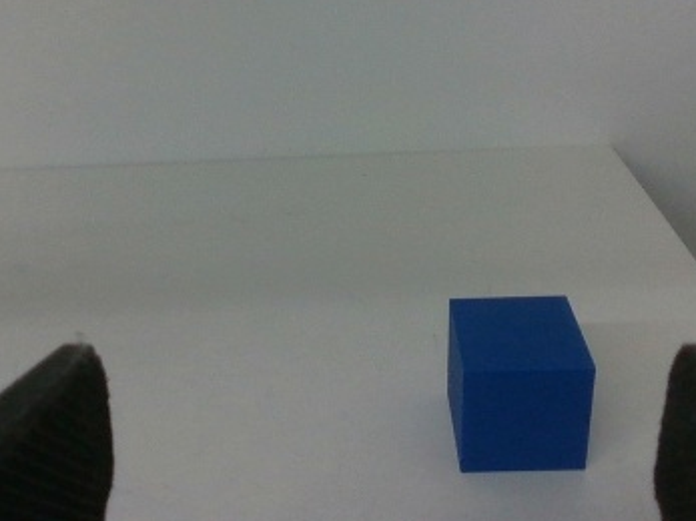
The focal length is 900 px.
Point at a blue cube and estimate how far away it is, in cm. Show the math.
Position in the image: (522, 369)
Edge pixels: (519, 297), (523, 469)
Apparent span = √((523 − 519)² + (469 − 297)²) = 172 px
Actual span ≈ 6.8 cm
Distance from the camera = focal length × actual span / apparent span = 900 × 6.8 / 172 = 35.6 cm
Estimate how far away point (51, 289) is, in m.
0.507
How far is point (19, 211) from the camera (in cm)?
60.1
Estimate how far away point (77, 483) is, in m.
0.105
